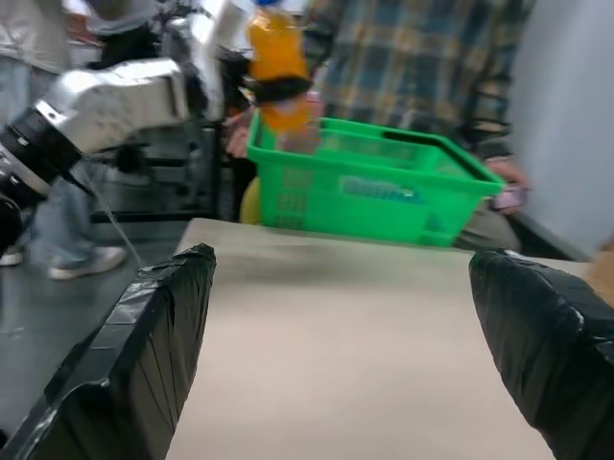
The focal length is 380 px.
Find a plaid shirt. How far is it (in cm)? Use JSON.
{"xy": [413, 57], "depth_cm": 86.4}
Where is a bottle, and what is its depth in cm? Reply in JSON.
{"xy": [278, 71], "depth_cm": 36.8}
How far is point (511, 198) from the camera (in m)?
0.877
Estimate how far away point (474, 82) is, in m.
0.927
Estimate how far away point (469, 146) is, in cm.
94.7
